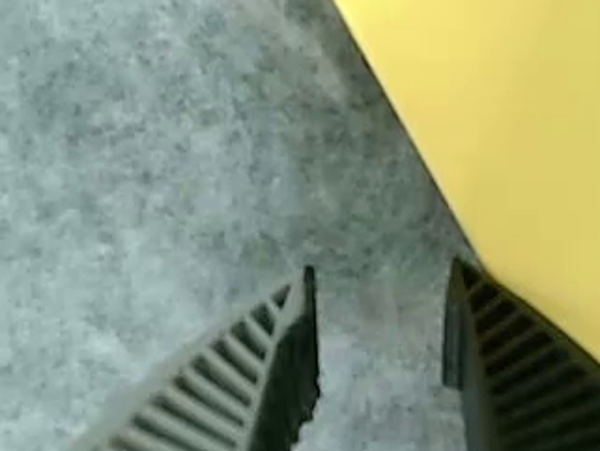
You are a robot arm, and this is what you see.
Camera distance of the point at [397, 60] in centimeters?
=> It's about 11.6 centimeters away.
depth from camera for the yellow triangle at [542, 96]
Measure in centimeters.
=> About 11.4 centimeters.
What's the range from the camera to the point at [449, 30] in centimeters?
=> It's roughly 11.4 centimeters from the lens.
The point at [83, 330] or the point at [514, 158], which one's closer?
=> The point at [514, 158] is in front.
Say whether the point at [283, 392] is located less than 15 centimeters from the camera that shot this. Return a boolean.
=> True
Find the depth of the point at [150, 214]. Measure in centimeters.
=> Estimated at 13.3 centimeters.
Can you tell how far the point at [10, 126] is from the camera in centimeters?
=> About 13.2 centimeters.
